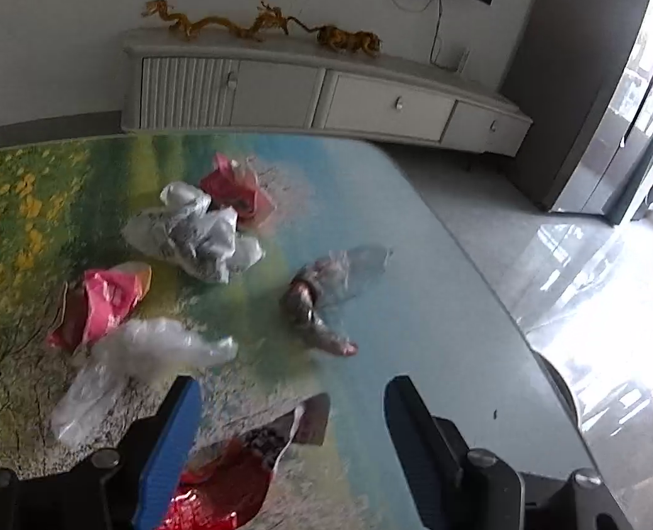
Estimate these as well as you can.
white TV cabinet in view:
Yes.
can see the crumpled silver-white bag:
Yes.
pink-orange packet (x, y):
x=104, y=298
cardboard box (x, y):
Cardboard box not visible.
